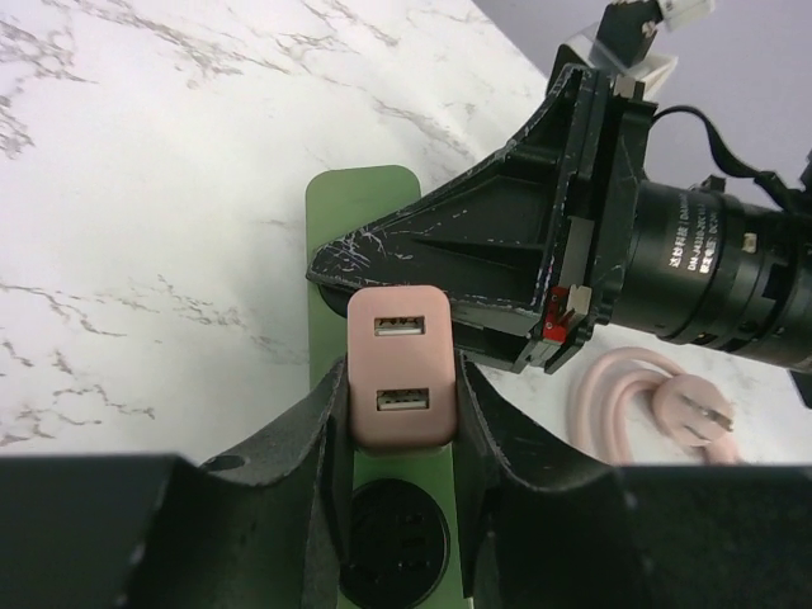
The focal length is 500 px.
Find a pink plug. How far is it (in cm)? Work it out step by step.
Position in the image: (400, 363)
Edge pixels: (396, 287), (405, 449)
Size in pixels = sqrt((405 - 396)^2 + (449 - 287)^2) = 162 px
Physical size: about 4.0 cm
Depth = focal length * physical size / size in pixels = 500 * 4.0 / 162 = 12.3 cm
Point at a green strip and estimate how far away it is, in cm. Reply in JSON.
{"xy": [362, 211], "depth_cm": 19.8}
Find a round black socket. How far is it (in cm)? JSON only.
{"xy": [393, 546], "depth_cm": 13.3}
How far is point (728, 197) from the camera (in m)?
0.178
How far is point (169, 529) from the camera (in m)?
0.034
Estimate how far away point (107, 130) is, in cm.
22.1
